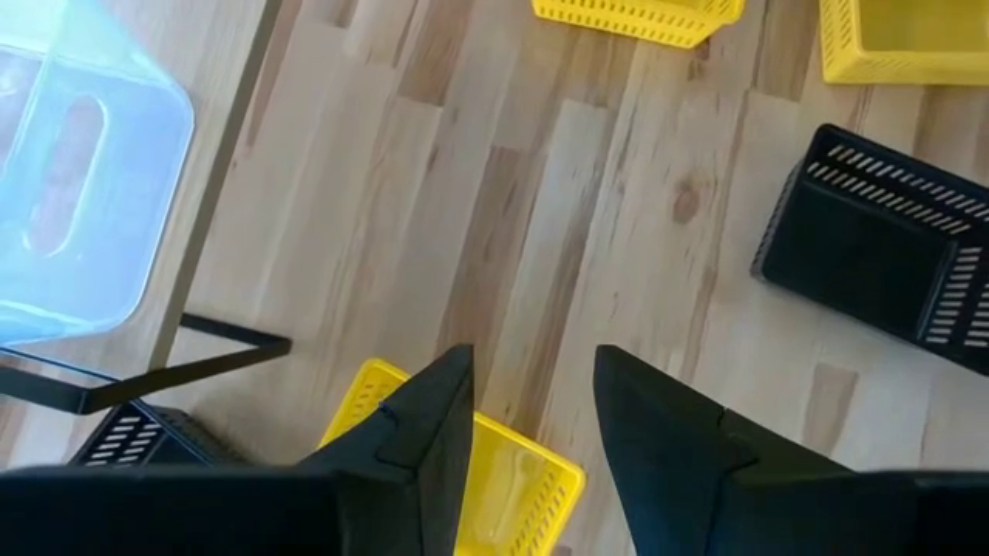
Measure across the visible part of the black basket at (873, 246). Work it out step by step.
Actual span ≈ 11.2 cm
Opposite edges: (867, 324), (934, 168)
Apparent span = √((934 - 867)² + (324 - 168)²) = 170 px
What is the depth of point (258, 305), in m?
0.377
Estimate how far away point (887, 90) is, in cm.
38.1
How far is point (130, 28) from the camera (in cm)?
24.4
